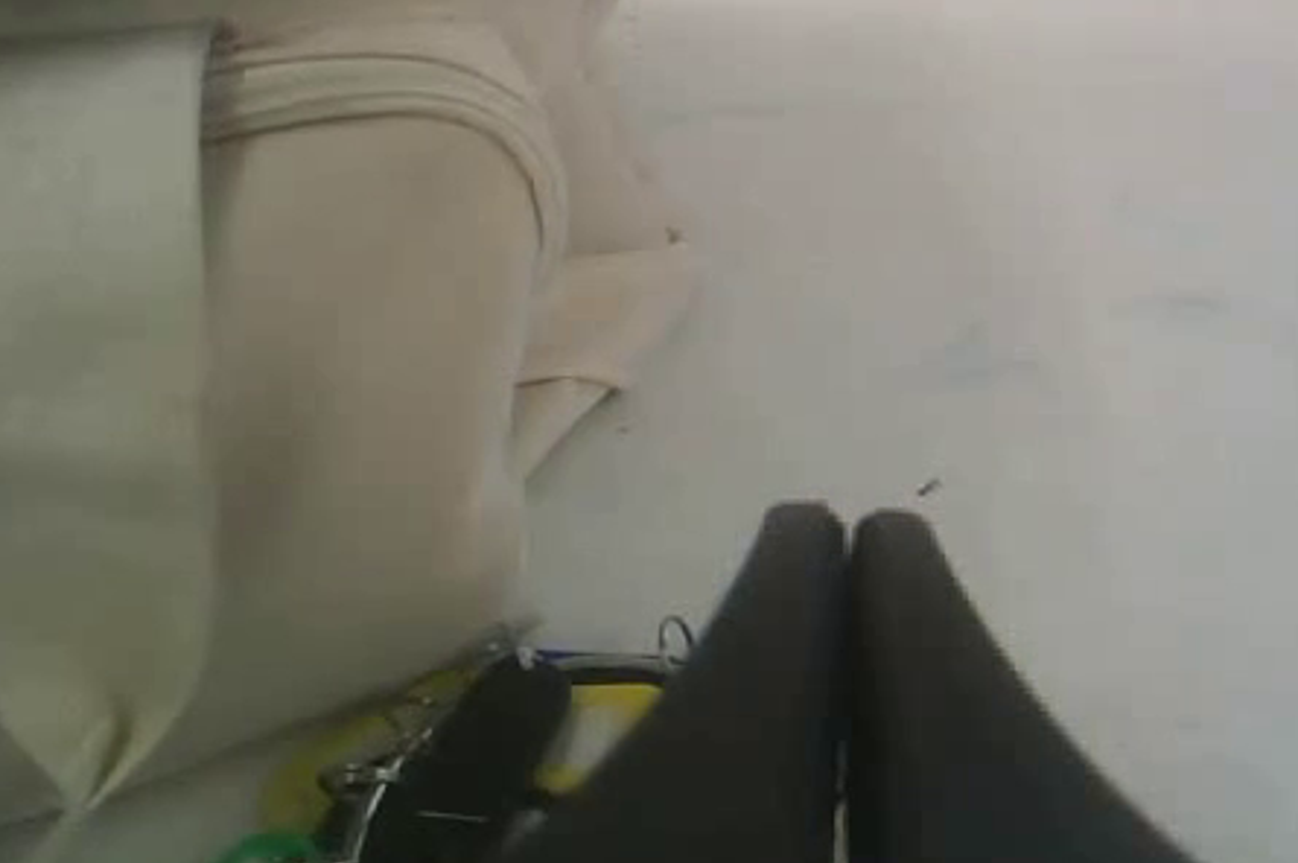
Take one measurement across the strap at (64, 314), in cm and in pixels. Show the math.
Real size ≈ 12.8 cm
Endpoints: (63, 40), (67, 812)
Size in the image = √((67 − 63)² + (812 − 40)²) = 772 px
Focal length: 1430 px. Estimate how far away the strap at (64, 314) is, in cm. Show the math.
Distance = focal length × real size / size in the image = 1430 × 12.8 / 772 = 23.7 cm
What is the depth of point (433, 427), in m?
0.255
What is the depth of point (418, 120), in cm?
23.9
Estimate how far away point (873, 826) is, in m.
0.088
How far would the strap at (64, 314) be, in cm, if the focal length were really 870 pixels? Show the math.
Distance = focal length × real size / size in the image = 870 × 12.8 / 772 = 14.4 cm
